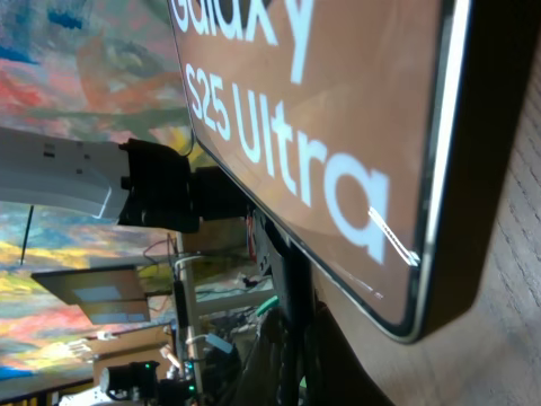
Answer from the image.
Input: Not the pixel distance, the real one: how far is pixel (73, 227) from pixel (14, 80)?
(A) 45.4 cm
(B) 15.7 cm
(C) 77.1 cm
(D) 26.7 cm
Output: (C)
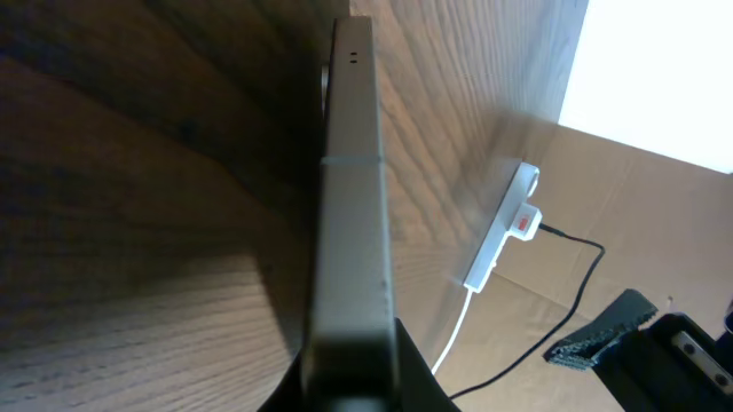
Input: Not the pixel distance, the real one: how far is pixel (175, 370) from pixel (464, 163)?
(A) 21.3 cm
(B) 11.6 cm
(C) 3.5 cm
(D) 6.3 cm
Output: (A)
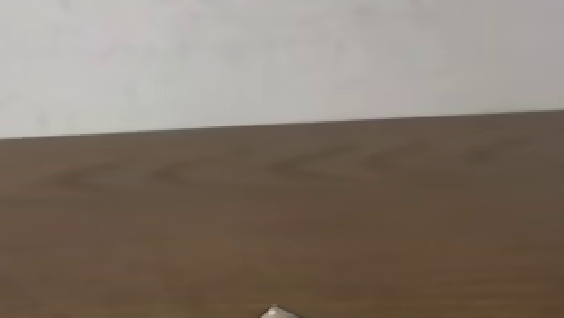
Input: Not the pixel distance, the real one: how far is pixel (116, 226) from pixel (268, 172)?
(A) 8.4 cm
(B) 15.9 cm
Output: (B)
